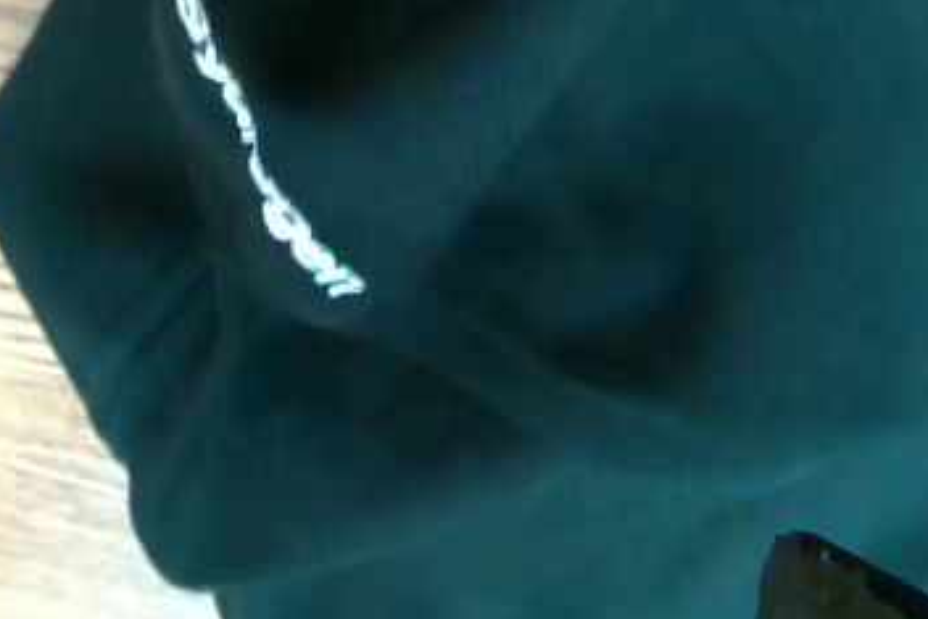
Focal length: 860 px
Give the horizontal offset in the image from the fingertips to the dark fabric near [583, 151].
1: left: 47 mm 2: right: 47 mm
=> 2
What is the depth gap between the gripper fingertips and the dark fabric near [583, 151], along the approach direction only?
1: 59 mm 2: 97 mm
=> 2
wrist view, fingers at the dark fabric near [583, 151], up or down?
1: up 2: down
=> 1
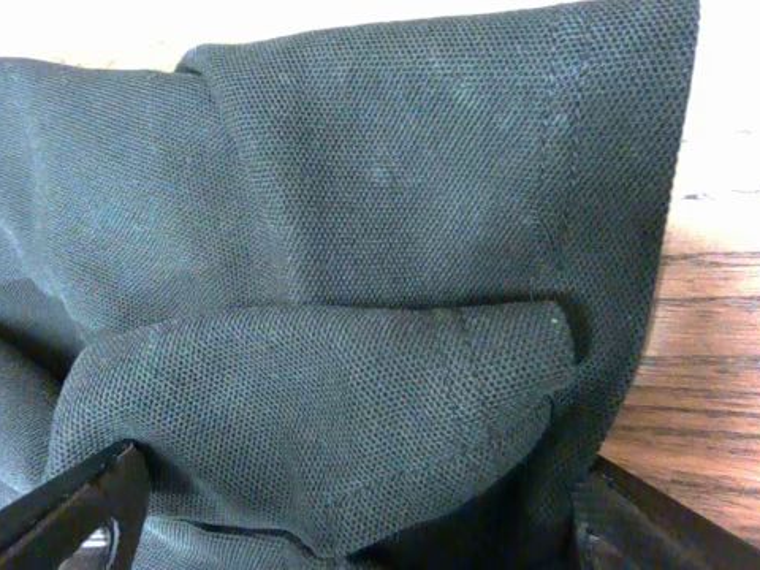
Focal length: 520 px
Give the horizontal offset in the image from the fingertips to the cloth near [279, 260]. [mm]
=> left: 14 mm
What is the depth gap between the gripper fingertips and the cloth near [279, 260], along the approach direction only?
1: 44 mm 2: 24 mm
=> 2
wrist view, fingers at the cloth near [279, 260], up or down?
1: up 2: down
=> 1
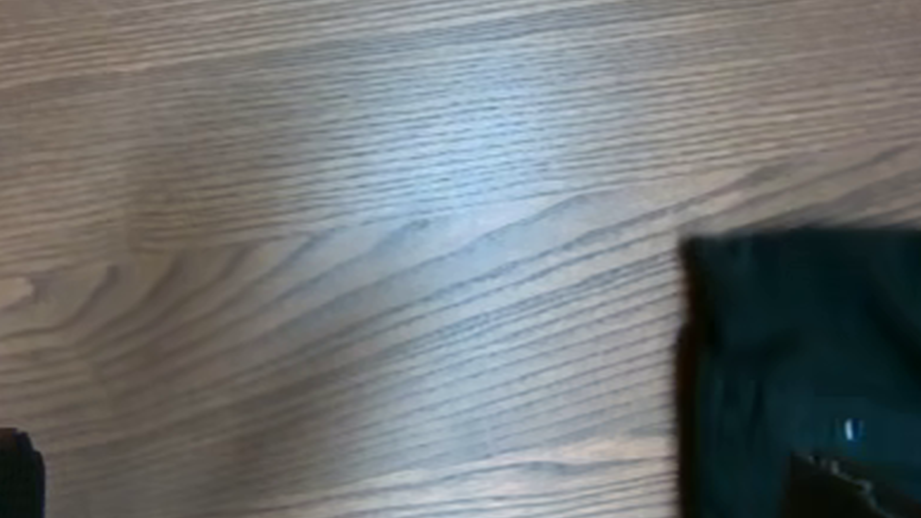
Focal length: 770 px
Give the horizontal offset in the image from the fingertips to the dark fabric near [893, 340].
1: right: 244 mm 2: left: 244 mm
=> 1
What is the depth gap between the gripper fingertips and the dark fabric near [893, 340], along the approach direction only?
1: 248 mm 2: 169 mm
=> 1
